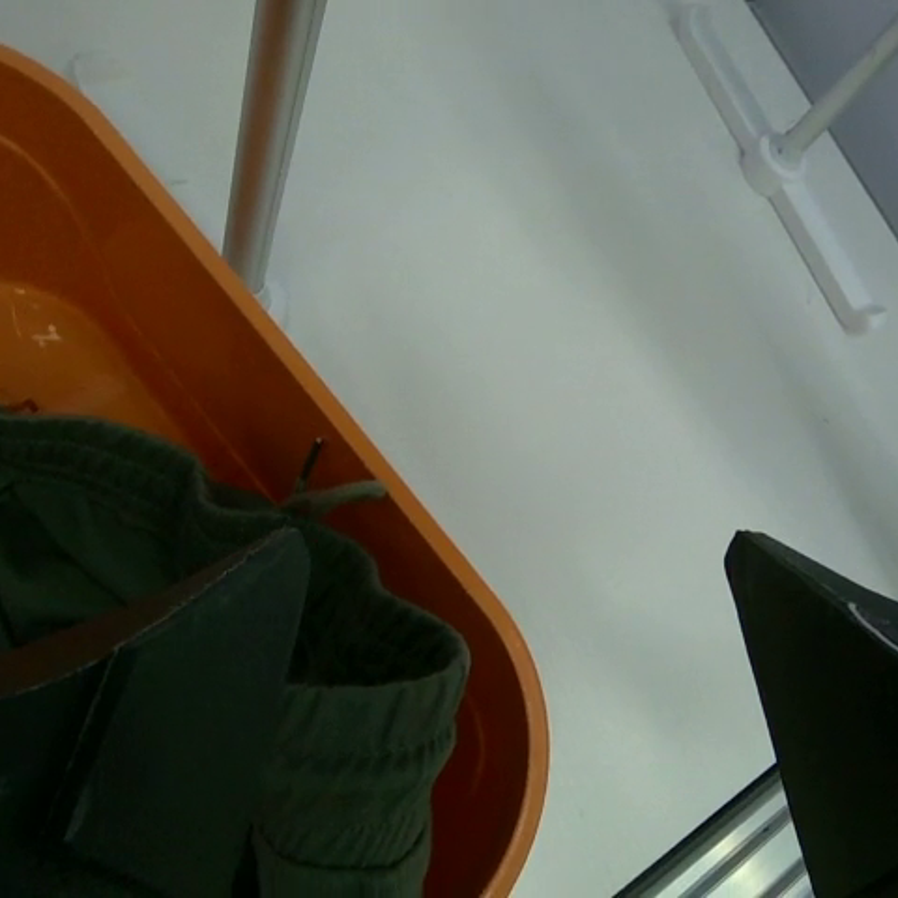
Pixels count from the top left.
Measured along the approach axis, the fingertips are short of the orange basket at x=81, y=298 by 22.2 centimeters.
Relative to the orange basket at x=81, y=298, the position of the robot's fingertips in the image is lower.
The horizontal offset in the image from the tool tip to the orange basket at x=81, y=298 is 23.3 centimeters to the left.
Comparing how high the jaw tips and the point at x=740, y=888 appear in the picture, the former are higher.
